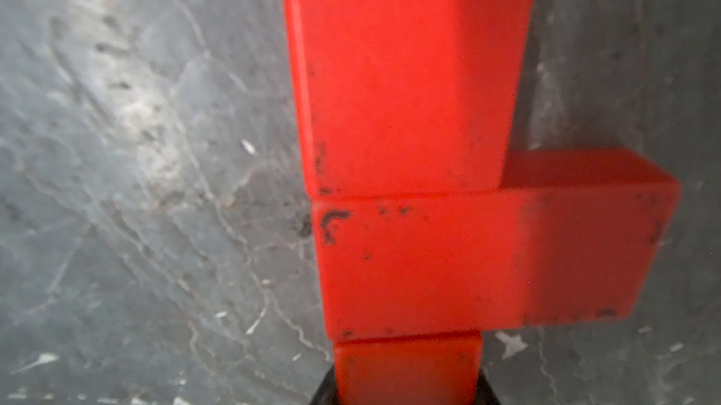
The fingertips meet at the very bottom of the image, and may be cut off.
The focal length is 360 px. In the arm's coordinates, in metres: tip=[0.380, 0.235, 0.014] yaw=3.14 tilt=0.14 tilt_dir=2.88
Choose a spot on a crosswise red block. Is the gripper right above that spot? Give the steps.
Crosswise red block: at (488, 256)
Where the gripper would land: (411, 387)
Error right in the image ≈ 0.012 m
Error up in the image ≈ 0.049 m
Image right, in the arm's axes = (cos(yaw), sin(yaw)) = (cos(3.14), sin(3.14)) = (-1.000, 0.002)
Image up, in the arm's axes = (-sin(yaw), cos(yaw)) = (-0.002, -1.000)
Move = error right × image right + error up × image up = 0.012 × (-1.000, 0.002) + 0.049 × (-0.002, -1.000) = (-0.012, -0.049) m
Target = tip + move = (0.380, 0.235) + (-0.012, -0.049) = (0.368, 0.186) m
Length of the move = √((-0.012)² + (-0.049)²) = 0.050 m
Lined up (within 0.02 m)? 0.050 ≥ 0.02, so no
